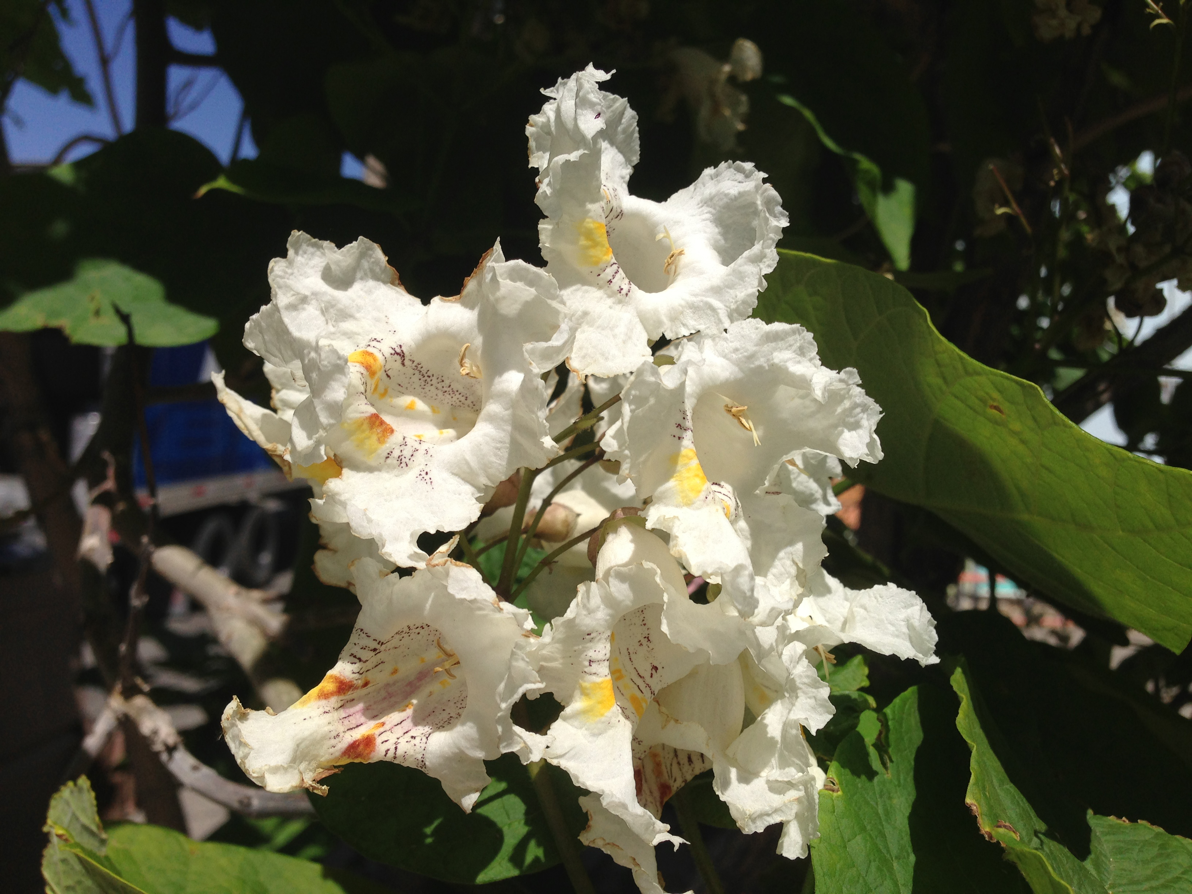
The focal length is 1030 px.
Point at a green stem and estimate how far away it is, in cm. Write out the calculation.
Pixel: (515, 533)
Edges: (502, 595), (528, 469)
Apparent span = sqrt((528 - 502)^2 + (595 - 469)^2) = 129 px
True span ≈ 2.4 cm
Distance = focal length * true span / apparent span = 1030 * 2.4 / 129 = 19.2 cm
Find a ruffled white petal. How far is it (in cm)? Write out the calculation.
Pixel: (404, 386)
Edges: (244, 341), (545, 415)
Apparent span = sqrt((545 - 244)^2 + (415 - 341)^2) = 310 px
True span ≈ 4.9 cm
Distance = focal length * true span / apparent span = 1030 * 4.9 / 310 = 16.3 cm
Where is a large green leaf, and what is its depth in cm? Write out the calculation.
Pixel: (440, 824)
Edges: (311, 802), (576, 833)
Apparent span = sqrt((576 - 311)^2 + (833 - 802)^2) = 267 px
True span ≈ 5.5 cm
Distance = focal length * true span / apparent span = 1030 * 5.5 / 267 = 21.2 cm
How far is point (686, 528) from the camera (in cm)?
15.4
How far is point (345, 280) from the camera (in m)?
0.173
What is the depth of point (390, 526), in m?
0.154
